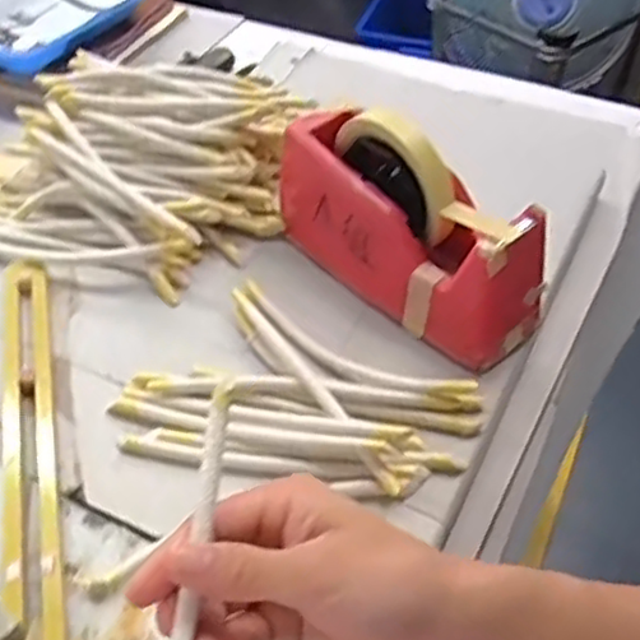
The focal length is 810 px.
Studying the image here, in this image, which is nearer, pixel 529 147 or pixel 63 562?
pixel 63 562

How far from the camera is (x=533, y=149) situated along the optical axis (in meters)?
0.795

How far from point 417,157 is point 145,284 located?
0.217 m

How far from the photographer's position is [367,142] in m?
0.526

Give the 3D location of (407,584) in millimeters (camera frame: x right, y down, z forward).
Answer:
(36, 108, 332)

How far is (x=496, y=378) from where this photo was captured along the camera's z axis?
1.762 feet

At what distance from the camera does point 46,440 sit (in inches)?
19.45

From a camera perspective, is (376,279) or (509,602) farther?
(376,279)

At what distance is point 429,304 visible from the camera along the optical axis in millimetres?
525

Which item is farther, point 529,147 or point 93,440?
point 529,147

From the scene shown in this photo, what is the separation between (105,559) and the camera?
443 millimetres

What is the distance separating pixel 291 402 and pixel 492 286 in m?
0.144

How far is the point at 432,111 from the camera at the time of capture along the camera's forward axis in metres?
0.834

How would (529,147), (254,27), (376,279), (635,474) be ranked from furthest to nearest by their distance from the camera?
(635,474) > (254,27) > (529,147) > (376,279)

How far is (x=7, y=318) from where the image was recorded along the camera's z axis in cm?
57.0

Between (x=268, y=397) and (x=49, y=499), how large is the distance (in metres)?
0.143

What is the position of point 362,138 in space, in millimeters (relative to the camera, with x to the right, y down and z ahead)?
(28, -118, 529)

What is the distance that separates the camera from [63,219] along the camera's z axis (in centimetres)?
62.0

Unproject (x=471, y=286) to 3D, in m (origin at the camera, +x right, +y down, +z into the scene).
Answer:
(0.094, -0.021, 0.506)

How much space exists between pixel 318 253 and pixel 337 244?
0.030 m

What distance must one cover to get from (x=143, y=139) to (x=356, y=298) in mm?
216

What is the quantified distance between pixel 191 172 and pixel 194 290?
0.097 m

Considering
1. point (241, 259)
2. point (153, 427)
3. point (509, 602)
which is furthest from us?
point (241, 259)
